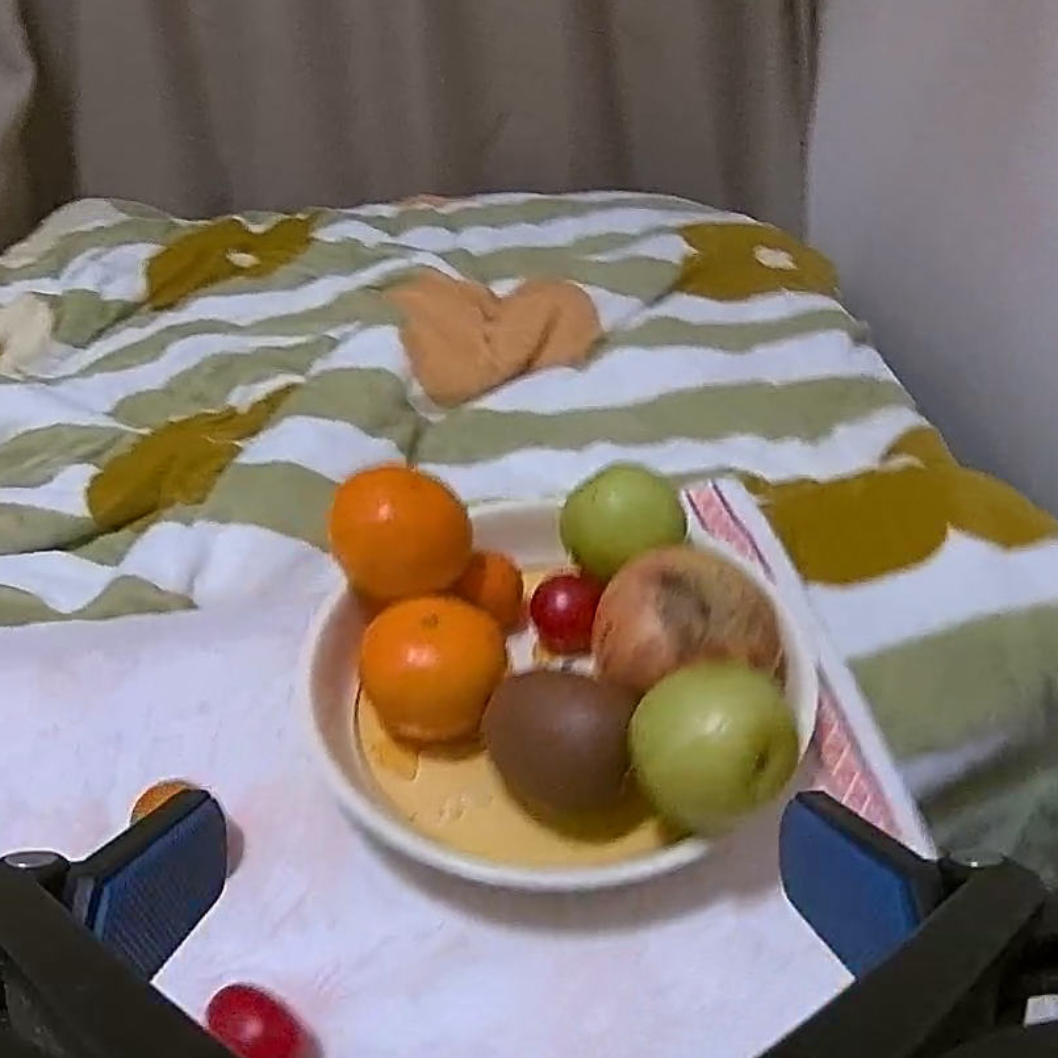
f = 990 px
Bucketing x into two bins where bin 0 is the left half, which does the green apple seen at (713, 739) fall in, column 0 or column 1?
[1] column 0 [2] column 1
[2] column 1
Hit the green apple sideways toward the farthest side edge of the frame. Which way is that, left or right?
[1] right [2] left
[2] left
